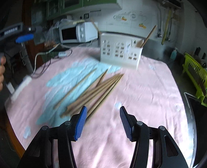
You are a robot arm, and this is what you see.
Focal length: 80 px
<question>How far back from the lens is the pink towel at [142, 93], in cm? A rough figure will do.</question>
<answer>25 centimetres.</answer>
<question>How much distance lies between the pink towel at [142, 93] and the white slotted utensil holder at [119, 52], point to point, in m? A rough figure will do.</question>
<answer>0.20 metres.</answer>
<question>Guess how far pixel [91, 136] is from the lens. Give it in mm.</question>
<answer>153 millimetres.</answer>
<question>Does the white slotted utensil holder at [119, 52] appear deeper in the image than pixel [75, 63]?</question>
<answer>Nope.</answer>
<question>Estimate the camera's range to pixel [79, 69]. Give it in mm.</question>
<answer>355 millimetres.</answer>
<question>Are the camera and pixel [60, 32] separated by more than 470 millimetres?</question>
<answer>Yep.</answer>
